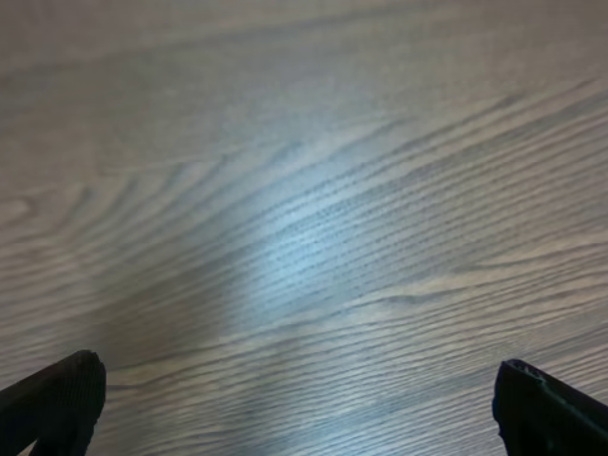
**What depth would a depth sensor at the camera report for the spot at (357, 428) (cm)? Digits only.**
27.6

**Please give distance of the spot at (262, 74) from the spot at (423, 117). In cm, please. Digits only.**
12.5

**Can you tell how far the spot at (31, 137) is from the camera (cm)? Digits only.**
27.0

**Estimate the distance from the camera to the spot at (290, 164). In cm, please. Digits only.**
29.3

